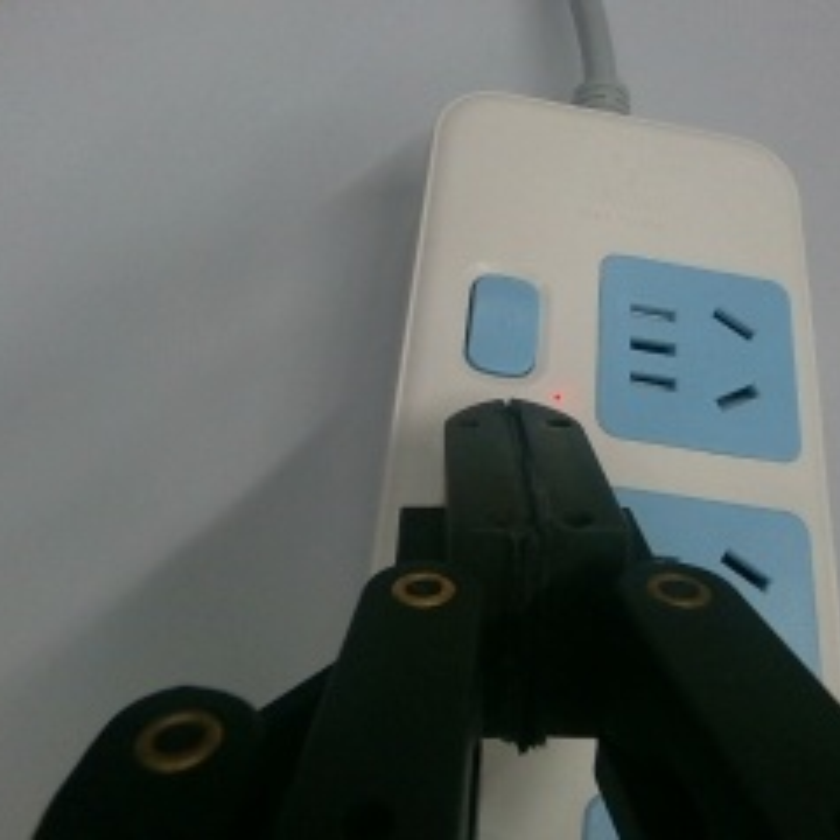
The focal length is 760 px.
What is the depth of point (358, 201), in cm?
16.2
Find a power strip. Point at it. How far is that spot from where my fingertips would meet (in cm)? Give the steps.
Where the fingertips would meet: at (502, 470), depth ≈ 11.4 cm
Power strip: at (610, 285), depth ≈ 12.8 cm
Forward = object depth − fingertip depth = 12.8 − 11.4 = 1.4 cm
Right of the fingertips ≈ 1.9 cm
Down from the fingertips ≈ -3.0 cm
Total distance = √(forward² + right² + down²) = √(1.4² + 1.9² + (-3.0)²) = 3.8 cm
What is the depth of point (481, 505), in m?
0.081
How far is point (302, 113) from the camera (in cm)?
16.9
